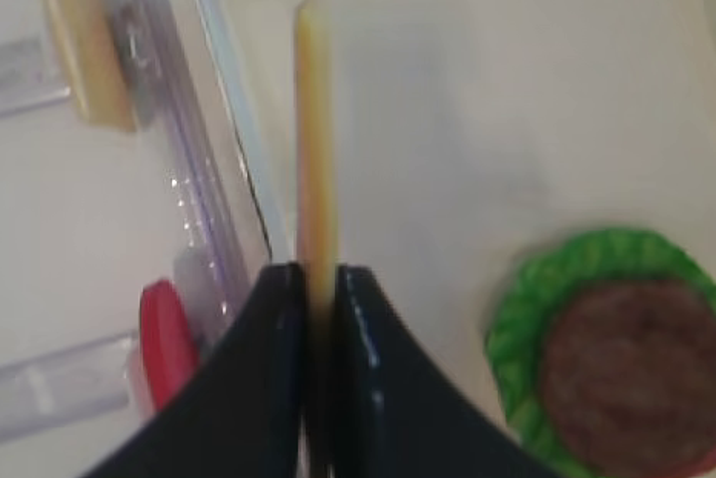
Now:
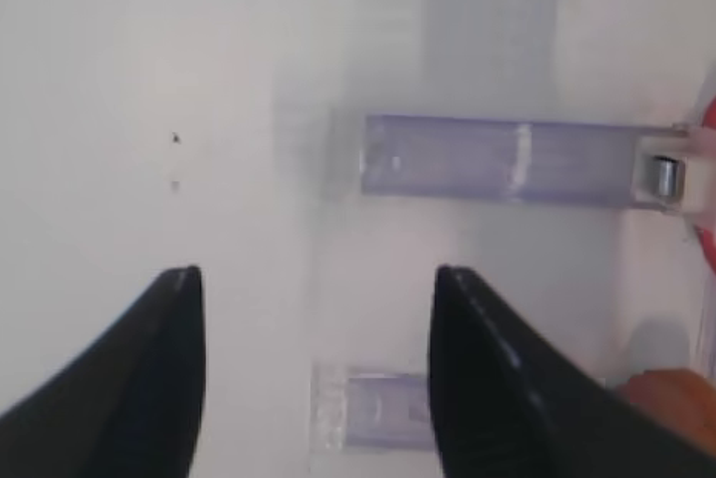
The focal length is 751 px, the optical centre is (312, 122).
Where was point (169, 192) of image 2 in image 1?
out of view
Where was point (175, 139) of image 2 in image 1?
out of view
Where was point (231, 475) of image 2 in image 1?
out of view
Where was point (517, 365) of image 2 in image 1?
on the gripper
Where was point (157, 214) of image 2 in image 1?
out of view
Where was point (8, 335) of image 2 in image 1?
out of view
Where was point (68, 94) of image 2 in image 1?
out of view
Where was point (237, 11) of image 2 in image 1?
out of view
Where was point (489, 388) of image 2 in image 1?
on the gripper
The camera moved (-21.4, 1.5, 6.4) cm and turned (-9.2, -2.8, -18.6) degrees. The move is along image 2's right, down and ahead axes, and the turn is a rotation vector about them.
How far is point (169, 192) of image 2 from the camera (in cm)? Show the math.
In image 1: out of view, so can't triangulate
Depth by eye ≈ 31.8 cm
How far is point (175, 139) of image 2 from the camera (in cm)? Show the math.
In image 1: out of view, so can't triangulate
Depth by eye ≈ 31.4 cm
